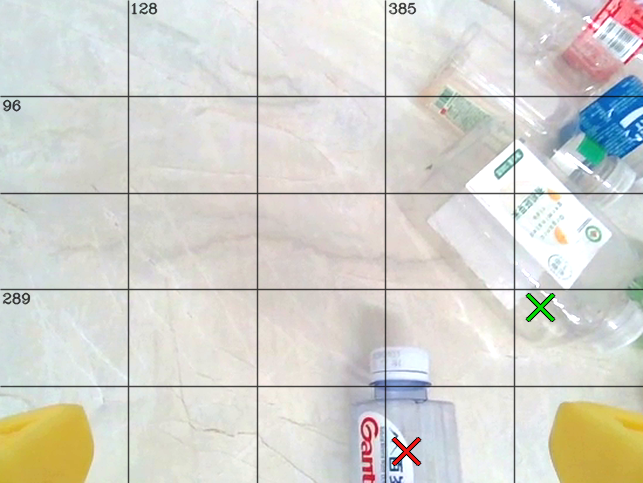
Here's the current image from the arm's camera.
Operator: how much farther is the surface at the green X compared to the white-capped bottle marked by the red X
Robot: 2.7 inches
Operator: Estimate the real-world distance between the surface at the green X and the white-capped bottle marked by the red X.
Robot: 5.1 inches
